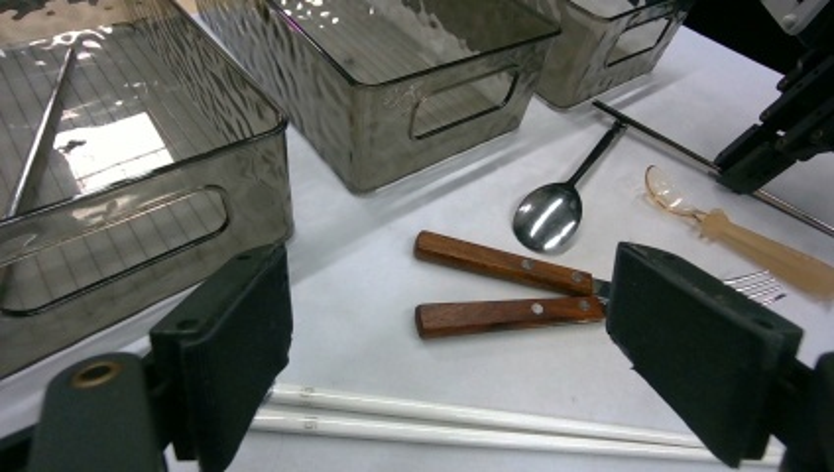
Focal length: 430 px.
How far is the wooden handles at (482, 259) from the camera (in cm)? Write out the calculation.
Physical span ≈ 9.8 cm
Edges: (415, 243), (592, 287)
Span in pixels = sqrt((592 - 415)^2 + (287 - 243)^2) = 182 px
Depth = focal length * physical span / span in pixels = 430 * 9.8 / 182 = 23.2 cm
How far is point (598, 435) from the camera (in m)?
0.192
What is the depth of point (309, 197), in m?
0.255
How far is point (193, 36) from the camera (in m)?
0.223
